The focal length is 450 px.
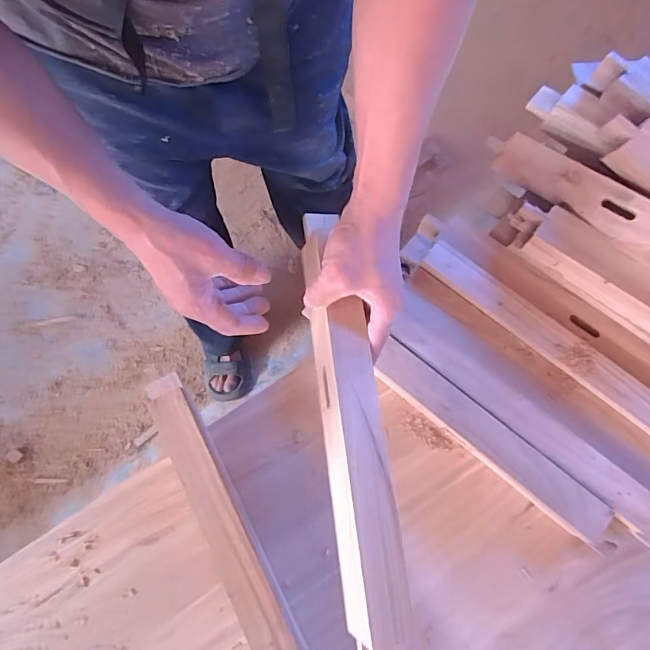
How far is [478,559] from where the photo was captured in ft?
1.637

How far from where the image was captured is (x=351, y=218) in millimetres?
375

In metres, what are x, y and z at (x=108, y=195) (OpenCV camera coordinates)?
(-0.168, -0.100, 0.341)

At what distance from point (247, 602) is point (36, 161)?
1.363 ft

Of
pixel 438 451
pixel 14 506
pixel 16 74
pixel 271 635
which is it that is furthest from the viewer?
pixel 14 506

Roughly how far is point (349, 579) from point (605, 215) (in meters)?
0.462

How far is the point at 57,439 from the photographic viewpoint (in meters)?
1.105

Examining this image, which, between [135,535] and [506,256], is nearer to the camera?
[135,535]

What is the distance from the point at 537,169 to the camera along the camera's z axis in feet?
1.804

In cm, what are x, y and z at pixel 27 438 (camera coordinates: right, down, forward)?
(-72.9, 27.4, 110.7)

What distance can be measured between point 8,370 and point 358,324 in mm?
1125

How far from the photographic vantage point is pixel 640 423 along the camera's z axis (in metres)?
0.500

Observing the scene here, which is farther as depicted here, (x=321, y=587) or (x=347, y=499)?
(x=321, y=587)

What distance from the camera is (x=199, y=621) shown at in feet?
1.560

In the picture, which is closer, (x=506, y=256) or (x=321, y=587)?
(x=321, y=587)

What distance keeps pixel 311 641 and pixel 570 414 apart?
353 mm

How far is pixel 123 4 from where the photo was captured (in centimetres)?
32.8

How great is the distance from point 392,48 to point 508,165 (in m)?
0.300

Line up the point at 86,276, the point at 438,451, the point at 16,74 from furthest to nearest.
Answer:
the point at 86,276
the point at 438,451
the point at 16,74

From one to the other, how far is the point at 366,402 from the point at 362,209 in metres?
0.164

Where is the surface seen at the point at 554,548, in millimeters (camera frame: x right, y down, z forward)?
(240, 234, 500)

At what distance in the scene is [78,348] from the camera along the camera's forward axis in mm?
1177

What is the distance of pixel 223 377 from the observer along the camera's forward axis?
1091 millimetres
